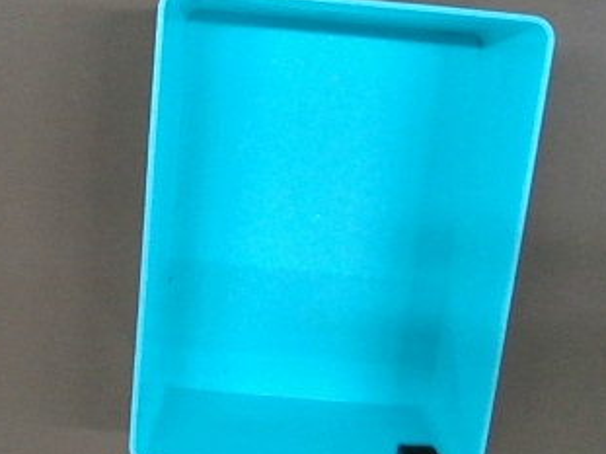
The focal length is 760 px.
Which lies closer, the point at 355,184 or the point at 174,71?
the point at 174,71

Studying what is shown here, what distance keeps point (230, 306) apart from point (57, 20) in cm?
25.5

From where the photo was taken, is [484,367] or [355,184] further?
[355,184]

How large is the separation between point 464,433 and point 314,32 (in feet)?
1.011

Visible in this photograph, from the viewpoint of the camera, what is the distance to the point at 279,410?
1.952ft

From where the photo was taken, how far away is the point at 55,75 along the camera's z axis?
1.778ft

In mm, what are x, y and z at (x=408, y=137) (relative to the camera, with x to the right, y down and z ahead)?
(78, -68, 576)

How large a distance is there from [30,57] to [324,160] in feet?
0.765

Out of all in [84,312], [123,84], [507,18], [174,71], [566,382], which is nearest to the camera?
[507,18]

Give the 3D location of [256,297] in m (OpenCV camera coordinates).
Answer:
(-0.038, 0.054, 0.595)

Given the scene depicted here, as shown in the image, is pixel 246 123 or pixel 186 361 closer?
pixel 246 123

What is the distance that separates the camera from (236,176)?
0.571 meters

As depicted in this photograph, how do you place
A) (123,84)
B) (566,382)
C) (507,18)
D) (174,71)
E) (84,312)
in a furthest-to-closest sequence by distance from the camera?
(566,382) > (84,312) > (123,84) > (174,71) > (507,18)

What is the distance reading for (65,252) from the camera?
0.574m

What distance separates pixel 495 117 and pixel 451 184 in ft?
0.211

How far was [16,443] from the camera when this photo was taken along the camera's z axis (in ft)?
1.997

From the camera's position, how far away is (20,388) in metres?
0.597

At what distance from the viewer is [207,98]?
1.820 ft

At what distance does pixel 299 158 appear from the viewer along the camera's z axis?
1.877 ft

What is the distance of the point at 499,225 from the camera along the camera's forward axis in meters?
0.529

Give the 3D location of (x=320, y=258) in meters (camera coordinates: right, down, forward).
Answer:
(0.012, 0.024, 0.592)

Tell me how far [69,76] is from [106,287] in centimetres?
16.5

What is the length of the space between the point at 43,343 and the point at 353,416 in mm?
251
